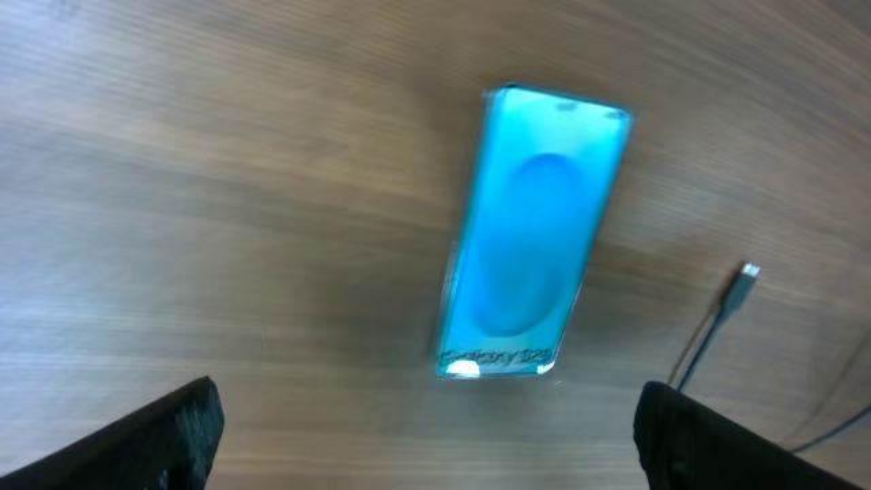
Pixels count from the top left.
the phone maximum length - 14.4 cm
